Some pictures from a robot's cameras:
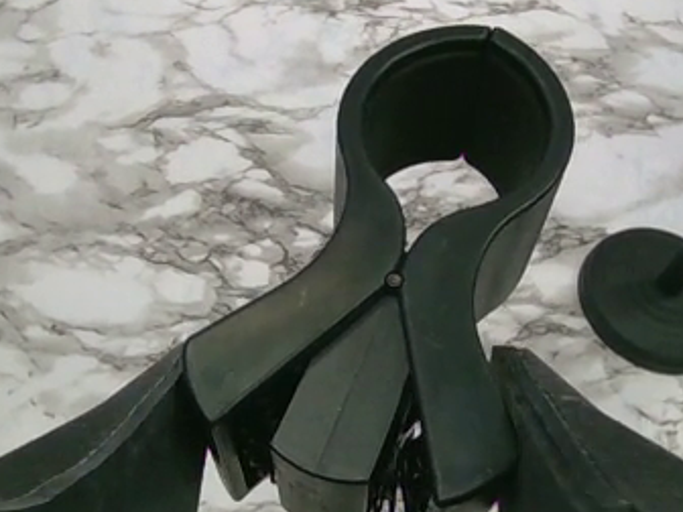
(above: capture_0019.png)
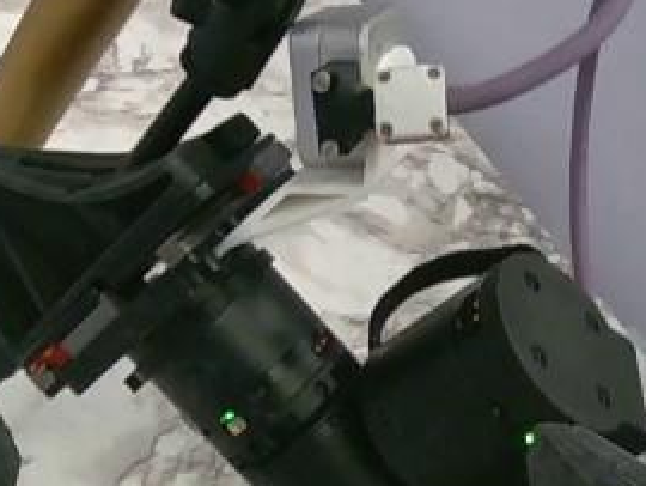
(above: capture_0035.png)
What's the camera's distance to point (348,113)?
approx. 25.8 centimeters
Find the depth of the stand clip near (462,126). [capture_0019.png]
approx. 18.1 centimeters
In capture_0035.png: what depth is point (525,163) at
approx. 90.6 centimeters
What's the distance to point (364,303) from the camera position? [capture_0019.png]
approx. 13.8 centimeters
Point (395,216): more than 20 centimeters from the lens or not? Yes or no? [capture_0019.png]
no
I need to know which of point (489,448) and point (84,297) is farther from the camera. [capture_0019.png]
point (84,297)
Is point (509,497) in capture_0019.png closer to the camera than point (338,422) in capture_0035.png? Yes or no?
yes
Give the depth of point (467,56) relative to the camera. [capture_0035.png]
approx. 92.3 centimeters
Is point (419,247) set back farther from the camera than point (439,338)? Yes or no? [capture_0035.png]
yes
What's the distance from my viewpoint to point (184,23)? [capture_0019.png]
approx. 63.4 centimeters
